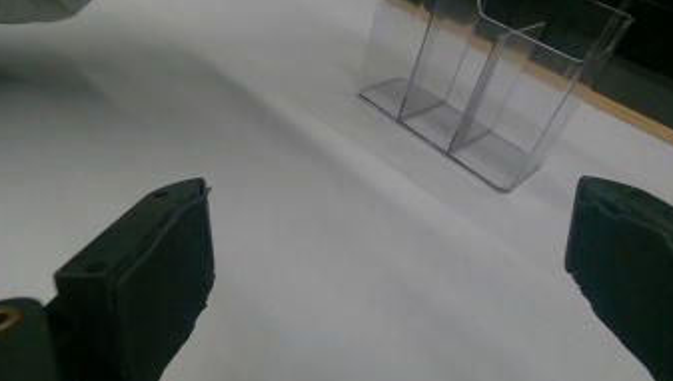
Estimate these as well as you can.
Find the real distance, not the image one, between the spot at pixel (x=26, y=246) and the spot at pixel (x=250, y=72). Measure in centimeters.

17.7

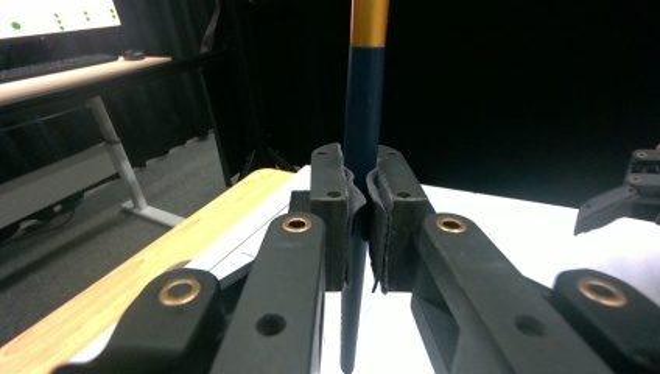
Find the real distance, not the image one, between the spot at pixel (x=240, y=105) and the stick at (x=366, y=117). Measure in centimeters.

133.2

